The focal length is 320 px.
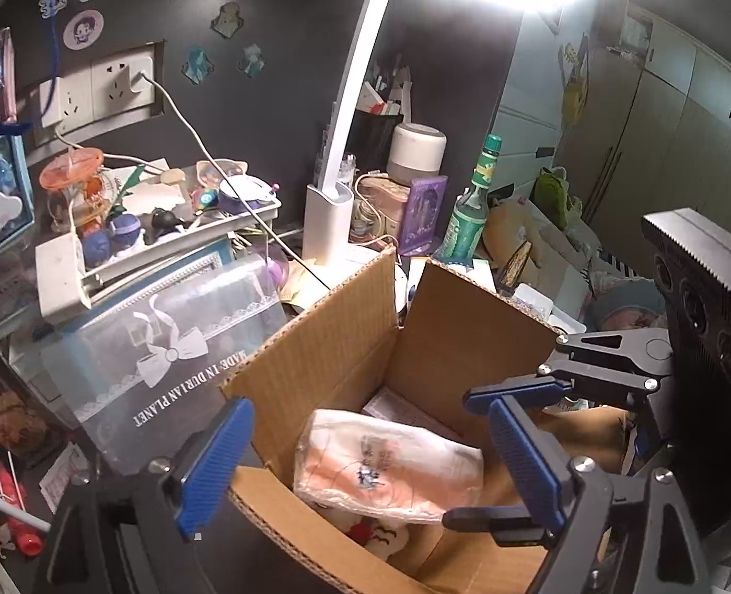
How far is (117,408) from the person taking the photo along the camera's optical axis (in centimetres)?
19.3

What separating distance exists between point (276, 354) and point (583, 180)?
271.2cm

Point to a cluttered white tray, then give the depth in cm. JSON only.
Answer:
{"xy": [111, 264], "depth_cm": 19.9}

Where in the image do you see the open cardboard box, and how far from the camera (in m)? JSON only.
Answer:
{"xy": [321, 337], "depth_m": 0.179}

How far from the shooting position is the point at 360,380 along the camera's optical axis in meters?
0.25

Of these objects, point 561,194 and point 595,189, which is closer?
point 561,194

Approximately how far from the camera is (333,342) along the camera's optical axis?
0.627ft

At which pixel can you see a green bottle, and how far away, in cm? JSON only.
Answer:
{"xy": [470, 206], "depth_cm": 42.1}

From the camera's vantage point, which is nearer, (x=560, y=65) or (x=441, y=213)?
(x=441, y=213)

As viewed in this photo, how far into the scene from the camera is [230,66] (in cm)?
31.1

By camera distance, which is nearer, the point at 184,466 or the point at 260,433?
the point at 184,466

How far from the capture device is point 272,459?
0.17m

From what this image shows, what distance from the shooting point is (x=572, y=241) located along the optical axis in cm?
129.0

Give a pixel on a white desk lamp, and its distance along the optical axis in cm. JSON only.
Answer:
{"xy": [341, 112], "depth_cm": 31.7}

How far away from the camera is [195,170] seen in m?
0.31

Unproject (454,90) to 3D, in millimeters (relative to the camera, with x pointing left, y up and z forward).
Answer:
(-144, 342, 434)

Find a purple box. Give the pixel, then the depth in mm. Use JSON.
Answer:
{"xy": [423, 214], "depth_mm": 525}

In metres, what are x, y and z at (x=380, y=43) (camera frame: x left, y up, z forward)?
(-0.021, 0.419, 0.406)

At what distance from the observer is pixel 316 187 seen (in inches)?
15.23

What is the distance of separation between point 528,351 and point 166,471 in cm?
21.0

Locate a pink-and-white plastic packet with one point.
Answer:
(389, 473)

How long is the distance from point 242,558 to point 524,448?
9.91 inches

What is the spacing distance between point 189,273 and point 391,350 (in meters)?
0.19
